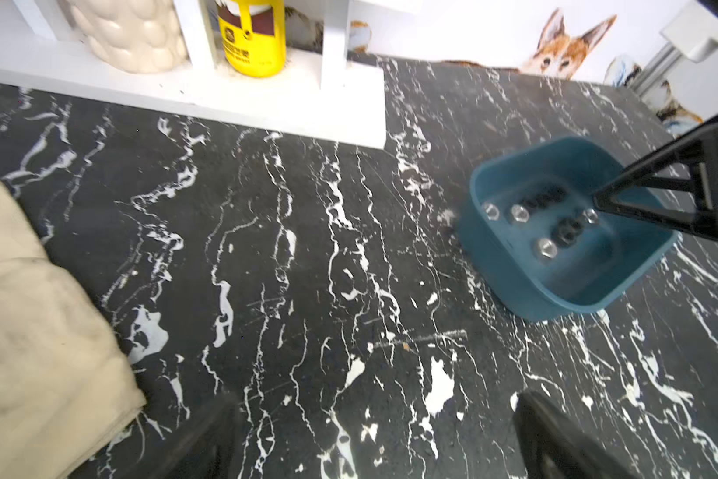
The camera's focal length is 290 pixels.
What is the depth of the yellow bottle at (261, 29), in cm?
31.8
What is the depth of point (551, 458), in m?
0.078
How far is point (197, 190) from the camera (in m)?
0.291
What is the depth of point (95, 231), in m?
0.250
